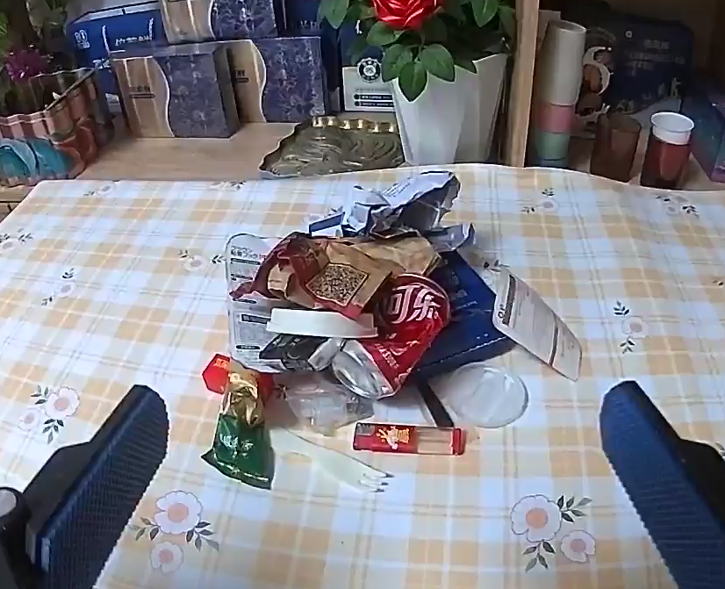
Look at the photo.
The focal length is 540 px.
> Please determine whether the point at <267, 336> is closer to the camera than the point at <242, 80>. Reply YES or NO.
YES
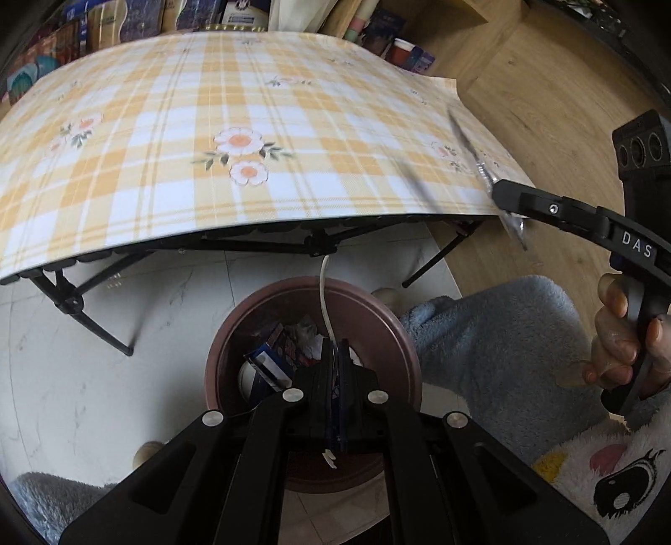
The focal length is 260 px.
> Please determine whether the point at <398, 102> is closer to the camera than the point at <296, 215>. Reply YES or NO.
NO
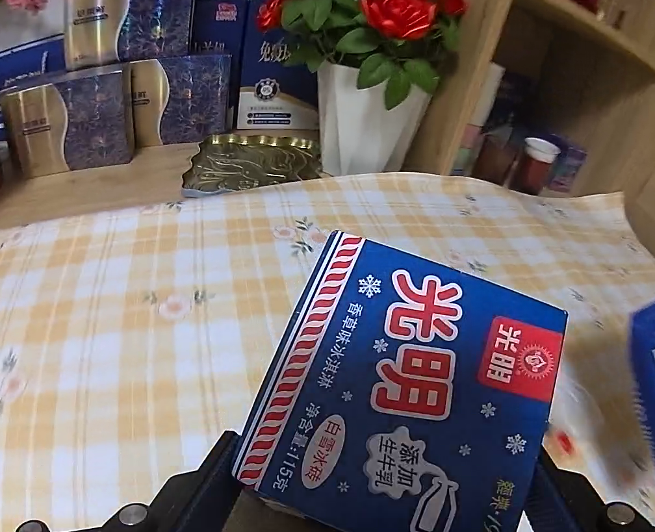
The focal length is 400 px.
> Please determine whether the point at <598, 50> is closer to the camera than the point at <416, 204>. Reply YES or NO.
NO
